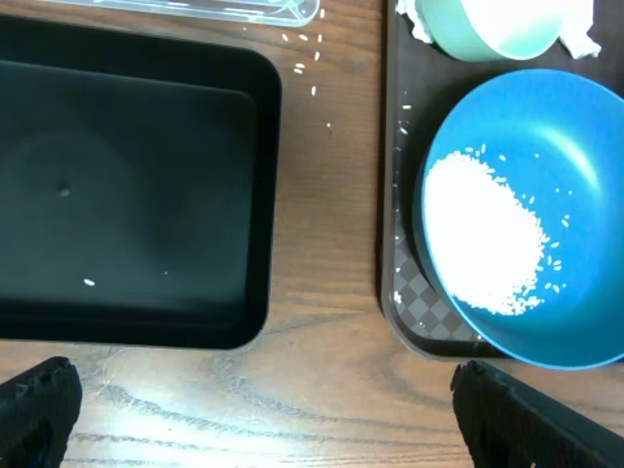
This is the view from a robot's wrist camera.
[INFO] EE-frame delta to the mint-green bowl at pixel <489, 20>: right by 178 millimetres, up by 79 millimetres, forward by 306 millimetres
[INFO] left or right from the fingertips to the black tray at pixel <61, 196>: left
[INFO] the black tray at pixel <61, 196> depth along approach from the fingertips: 182 millimetres
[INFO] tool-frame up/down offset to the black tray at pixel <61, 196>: down by 25 millimetres
